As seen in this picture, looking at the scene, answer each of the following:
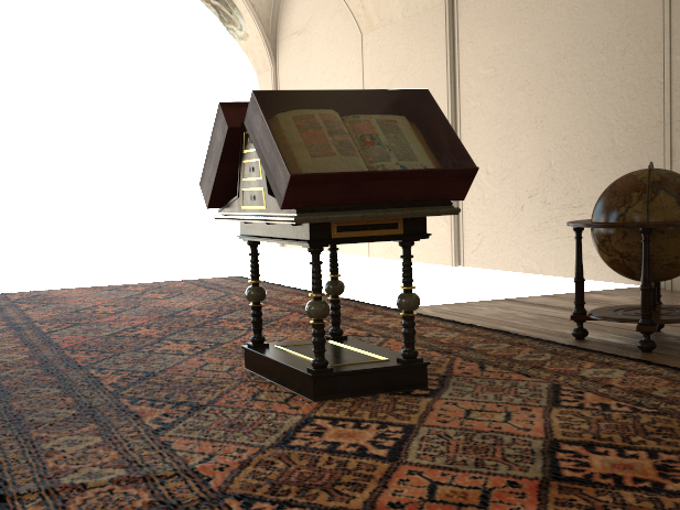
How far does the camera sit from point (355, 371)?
6.13 m

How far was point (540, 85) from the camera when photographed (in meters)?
13.8

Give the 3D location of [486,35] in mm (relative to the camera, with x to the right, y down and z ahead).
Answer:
(2168, -3269, 14931)

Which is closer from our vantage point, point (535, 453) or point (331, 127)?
point (535, 453)

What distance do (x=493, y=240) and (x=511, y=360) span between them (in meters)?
7.94

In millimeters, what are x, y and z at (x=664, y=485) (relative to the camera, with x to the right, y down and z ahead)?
(1368, 979, 4266)

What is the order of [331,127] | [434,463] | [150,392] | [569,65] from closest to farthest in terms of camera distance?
[434,463] → [331,127] → [150,392] → [569,65]

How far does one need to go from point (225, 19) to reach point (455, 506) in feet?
68.6

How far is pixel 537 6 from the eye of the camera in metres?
13.8

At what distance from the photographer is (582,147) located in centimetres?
1308

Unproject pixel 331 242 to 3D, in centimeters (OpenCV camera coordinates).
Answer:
(-6, -7, 602)

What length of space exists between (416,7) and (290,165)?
1157cm

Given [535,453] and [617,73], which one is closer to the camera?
[535,453]

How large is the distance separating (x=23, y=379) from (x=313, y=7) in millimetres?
15079

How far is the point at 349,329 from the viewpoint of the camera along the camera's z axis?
909cm

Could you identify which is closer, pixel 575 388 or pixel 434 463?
pixel 434 463

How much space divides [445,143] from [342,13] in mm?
13861

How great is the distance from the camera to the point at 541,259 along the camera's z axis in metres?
14.0

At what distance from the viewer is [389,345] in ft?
26.7

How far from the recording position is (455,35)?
619 inches

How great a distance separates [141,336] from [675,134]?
6.47 meters

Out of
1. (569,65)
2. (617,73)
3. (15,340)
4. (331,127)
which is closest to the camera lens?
(331,127)

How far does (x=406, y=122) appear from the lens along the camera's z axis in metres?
6.28
